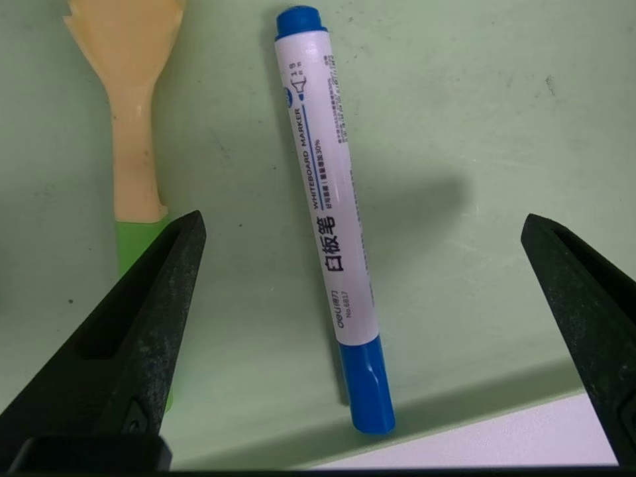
Input: Guess how far the point at (311, 179) is from the lens.
Output: 13.3 centimetres
Input: Is it the point at (579, 240) or the point at (288, 374) that's closer to the camera?
Output: The point at (579, 240)
Input: need distance the point at (165, 270) to the point at (188, 196)
Output: 5.7 centimetres
Input: Distance of the point at (188, 196) from the lens?
Output: 14.7 centimetres
Input: Estimate how far from the lens the point at (165, 270) is.
Output: 9.6 centimetres
Input: From the camera, how far is the point at (460, 341)?
Output: 16.5 centimetres
Input: Estimate how far from the lens the point at (351, 159) is.
Output: 14.6 centimetres
Input: What is the Euclidean distance between the point at (460, 341) and the point at (288, 374)?
Output: 6.8 centimetres
